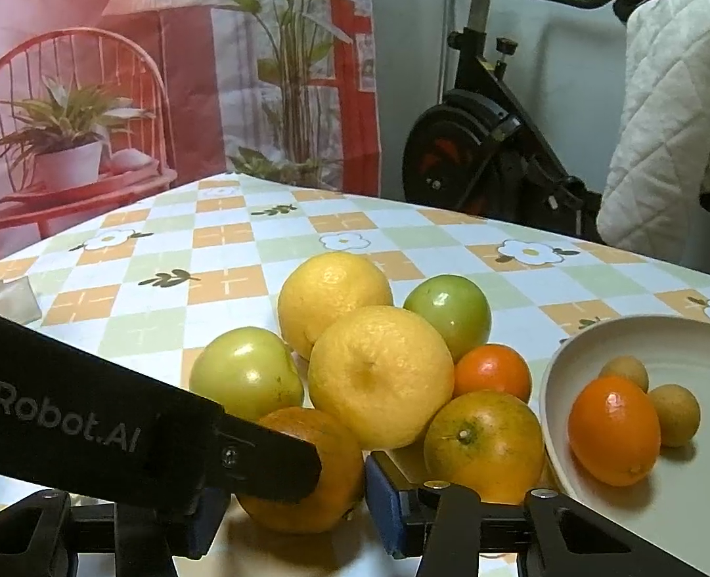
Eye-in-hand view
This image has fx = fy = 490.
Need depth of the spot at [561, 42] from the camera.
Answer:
The depth is 1.183m.
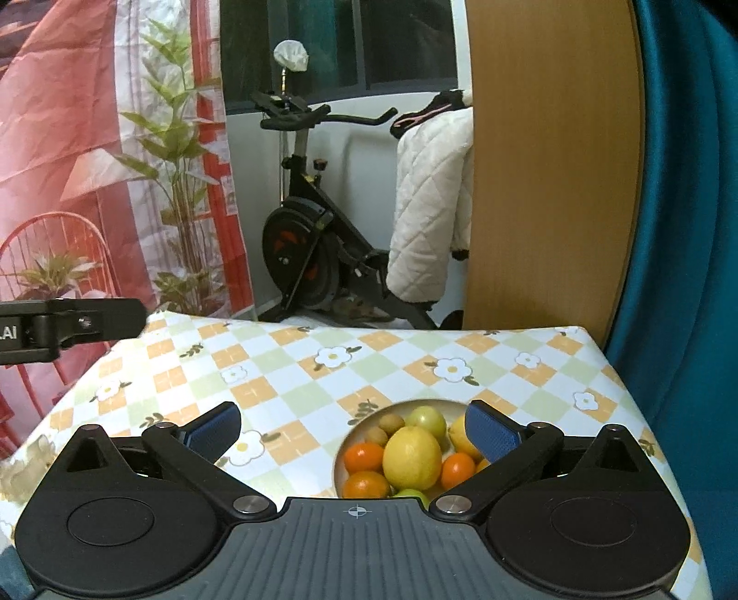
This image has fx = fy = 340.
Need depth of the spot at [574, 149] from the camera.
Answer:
The depth is 0.421m.
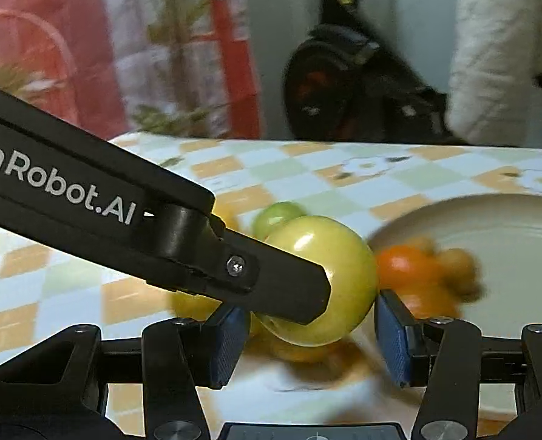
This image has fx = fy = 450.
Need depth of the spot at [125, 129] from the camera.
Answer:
The depth is 1.081m.
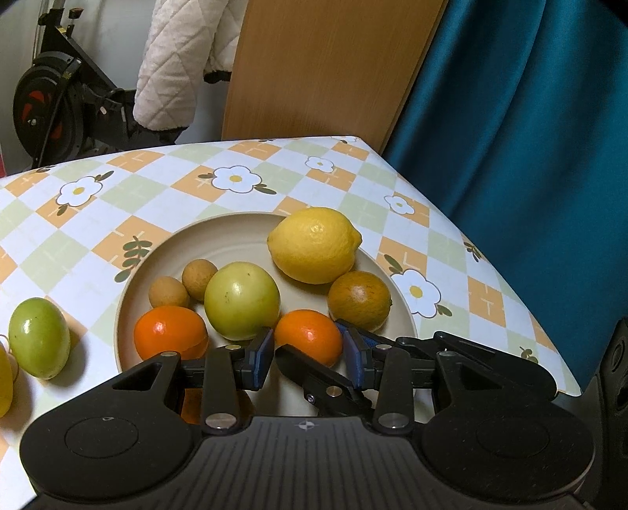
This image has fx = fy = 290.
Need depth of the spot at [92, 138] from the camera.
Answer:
The depth is 0.816m.
